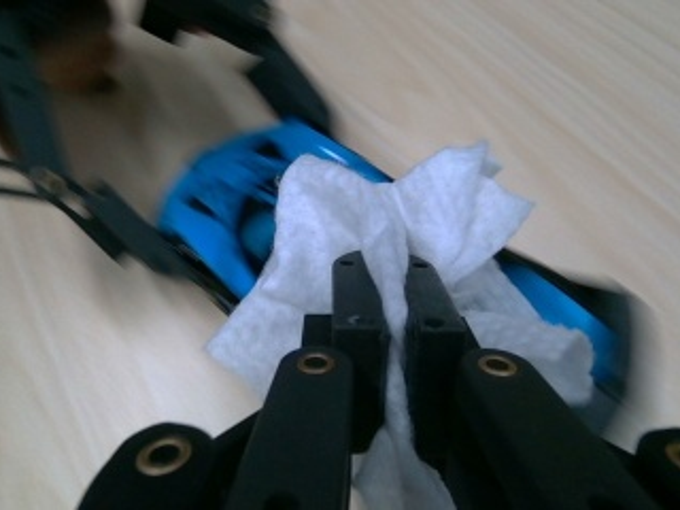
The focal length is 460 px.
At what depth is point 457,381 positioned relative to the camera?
67 millimetres

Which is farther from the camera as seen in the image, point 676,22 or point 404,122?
point 676,22

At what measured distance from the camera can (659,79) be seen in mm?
205

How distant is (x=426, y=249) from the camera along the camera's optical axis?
3.91 inches

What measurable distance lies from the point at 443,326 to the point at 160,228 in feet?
0.35

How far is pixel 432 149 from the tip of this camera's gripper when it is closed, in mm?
92

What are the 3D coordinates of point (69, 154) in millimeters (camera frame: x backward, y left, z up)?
(-187, 111, 41)

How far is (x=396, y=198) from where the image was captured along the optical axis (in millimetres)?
101

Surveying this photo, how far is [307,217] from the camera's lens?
0.315ft

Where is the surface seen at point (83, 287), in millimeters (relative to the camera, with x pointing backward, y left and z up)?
(-156, 87, -11)

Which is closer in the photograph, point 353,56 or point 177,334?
point 177,334

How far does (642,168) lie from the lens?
7.04 inches

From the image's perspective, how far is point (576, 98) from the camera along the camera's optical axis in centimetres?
19.9

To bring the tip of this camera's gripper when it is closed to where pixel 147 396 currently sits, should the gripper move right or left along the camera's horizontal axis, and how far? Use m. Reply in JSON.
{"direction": "left", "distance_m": 0.065}

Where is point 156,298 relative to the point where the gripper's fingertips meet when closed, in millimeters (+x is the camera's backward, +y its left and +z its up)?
(-41, 69, -8)

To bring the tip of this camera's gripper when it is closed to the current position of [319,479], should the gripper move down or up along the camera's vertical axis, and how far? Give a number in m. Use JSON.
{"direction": "down", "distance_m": 0.017}

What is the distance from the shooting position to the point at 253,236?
139mm

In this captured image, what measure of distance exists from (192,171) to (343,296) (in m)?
0.10

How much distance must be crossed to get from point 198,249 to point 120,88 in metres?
0.12

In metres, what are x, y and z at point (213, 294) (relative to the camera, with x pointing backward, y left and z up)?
(-0.135, 0.037, -0.011)

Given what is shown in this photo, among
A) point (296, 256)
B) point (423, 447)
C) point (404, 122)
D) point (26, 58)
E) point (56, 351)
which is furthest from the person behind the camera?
point (404, 122)

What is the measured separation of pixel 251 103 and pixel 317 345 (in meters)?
0.15

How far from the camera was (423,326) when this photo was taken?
7.1 centimetres

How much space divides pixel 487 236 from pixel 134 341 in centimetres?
11.2

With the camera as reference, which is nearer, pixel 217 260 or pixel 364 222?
pixel 364 222

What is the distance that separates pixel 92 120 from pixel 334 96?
4.14 inches

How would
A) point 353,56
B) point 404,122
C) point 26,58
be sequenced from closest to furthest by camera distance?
point 26,58 < point 404,122 < point 353,56
